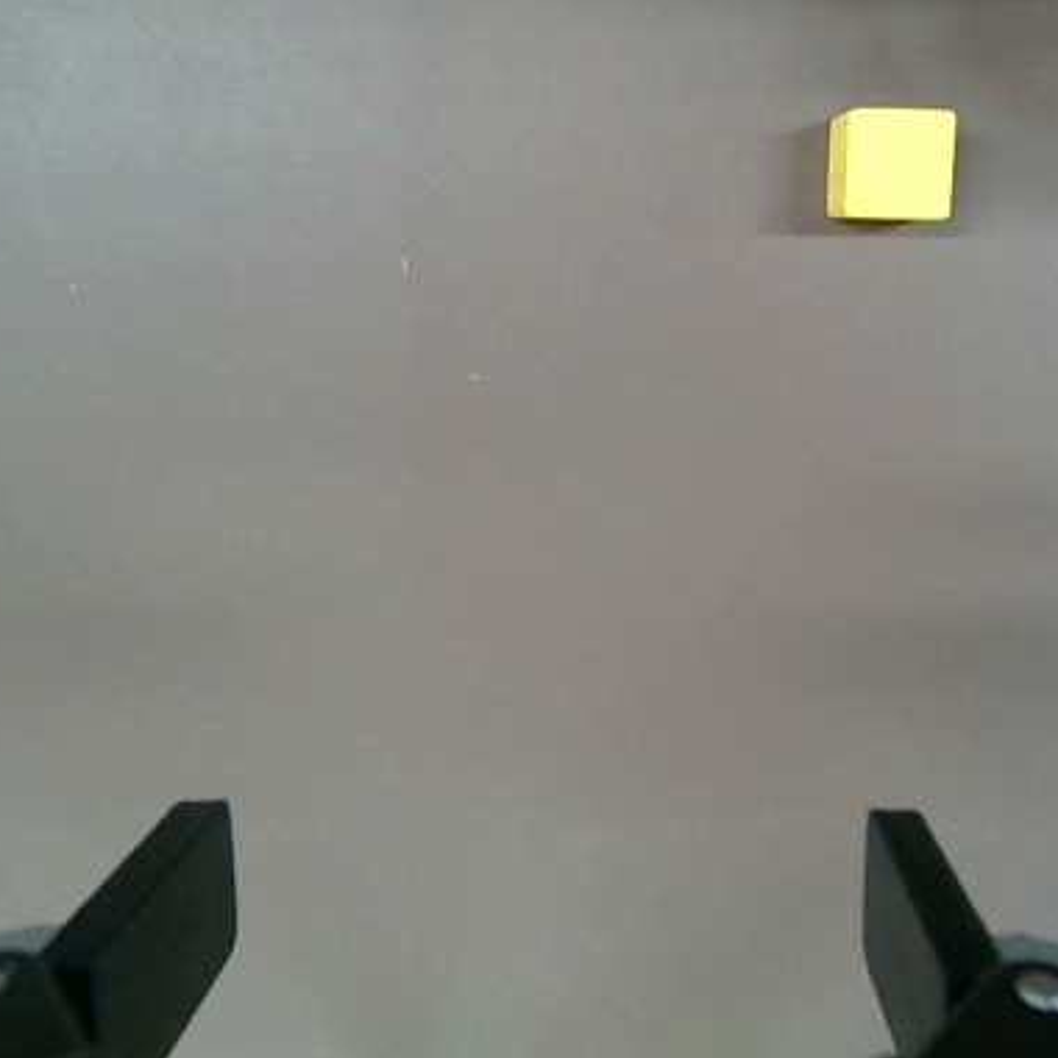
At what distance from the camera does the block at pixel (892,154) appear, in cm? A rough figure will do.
49
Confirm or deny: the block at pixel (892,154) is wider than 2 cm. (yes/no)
yes
